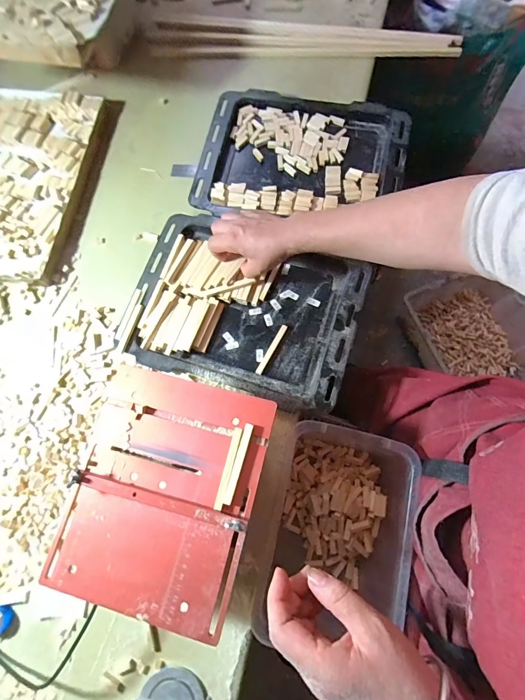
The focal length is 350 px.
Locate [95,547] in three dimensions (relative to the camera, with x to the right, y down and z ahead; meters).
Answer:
(-0.173, 0.205, 0.358)

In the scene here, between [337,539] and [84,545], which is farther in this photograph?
[337,539]

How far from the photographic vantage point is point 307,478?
22.05 inches

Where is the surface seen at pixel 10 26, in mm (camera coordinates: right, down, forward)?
(-388, -498, 531)

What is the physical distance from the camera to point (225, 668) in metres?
0.425

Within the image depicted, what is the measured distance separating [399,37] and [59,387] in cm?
89.0

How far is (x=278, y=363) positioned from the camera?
0.525 metres

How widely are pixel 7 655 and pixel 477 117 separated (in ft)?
5.758

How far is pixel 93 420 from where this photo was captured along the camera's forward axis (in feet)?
1.698

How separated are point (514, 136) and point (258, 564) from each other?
6.351 feet

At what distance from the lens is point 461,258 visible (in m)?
0.328

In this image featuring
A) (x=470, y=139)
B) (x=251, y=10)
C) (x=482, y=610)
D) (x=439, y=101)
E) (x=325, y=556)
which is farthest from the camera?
(x=470, y=139)

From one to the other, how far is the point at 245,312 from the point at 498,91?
1216 millimetres

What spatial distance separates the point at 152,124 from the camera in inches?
26.67

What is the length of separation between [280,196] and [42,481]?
1.887ft

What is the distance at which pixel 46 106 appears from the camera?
67.0 cm

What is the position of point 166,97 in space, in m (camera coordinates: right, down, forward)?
(-0.195, -0.513, 0.700)

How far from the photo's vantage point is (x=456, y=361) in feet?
3.725

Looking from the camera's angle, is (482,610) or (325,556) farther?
(325,556)

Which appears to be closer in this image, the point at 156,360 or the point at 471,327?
the point at 156,360

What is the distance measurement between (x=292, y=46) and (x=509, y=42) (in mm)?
672

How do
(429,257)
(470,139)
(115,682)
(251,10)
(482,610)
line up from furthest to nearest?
1. (470,139)
2. (251,10)
3. (115,682)
4. (429,257)
5. (482,610)

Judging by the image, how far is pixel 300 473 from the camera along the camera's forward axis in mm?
566
